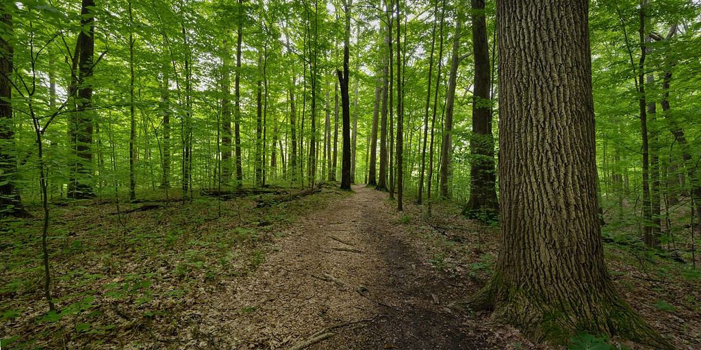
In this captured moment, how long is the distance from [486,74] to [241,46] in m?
12.1

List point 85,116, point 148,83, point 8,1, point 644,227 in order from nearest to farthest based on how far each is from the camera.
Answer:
point 8,1, point 85,116, point 644,227, point 148,83

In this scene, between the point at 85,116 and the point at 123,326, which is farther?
the point at 85,116

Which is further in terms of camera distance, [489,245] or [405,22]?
[405,22]

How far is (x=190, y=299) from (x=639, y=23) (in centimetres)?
1186

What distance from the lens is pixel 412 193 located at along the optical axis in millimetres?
16359

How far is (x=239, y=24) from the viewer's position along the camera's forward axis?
35.2ft

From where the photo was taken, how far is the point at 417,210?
962 cm

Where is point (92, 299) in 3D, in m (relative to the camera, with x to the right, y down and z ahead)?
(-3.28, 1.59, 3.03)

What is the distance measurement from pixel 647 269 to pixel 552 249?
14.2 ft

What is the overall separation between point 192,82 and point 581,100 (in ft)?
33.7

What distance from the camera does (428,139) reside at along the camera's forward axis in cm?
2458

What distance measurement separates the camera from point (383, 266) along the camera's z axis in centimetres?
465

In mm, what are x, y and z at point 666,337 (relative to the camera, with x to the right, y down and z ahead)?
(3224, 1659, 2430)

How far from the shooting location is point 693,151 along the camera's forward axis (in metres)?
5.58

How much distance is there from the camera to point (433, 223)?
25.0 ft

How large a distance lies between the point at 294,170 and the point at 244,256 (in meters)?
7.49

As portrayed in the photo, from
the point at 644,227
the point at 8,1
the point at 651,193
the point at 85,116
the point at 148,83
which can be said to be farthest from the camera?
the point at 148,83

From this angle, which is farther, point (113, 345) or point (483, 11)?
point (483, 11)

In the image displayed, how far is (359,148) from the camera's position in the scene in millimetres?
29078

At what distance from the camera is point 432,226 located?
23.5 ft

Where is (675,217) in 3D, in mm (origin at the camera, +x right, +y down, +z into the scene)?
(16405, 2126, 12023)

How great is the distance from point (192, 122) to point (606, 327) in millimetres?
9229
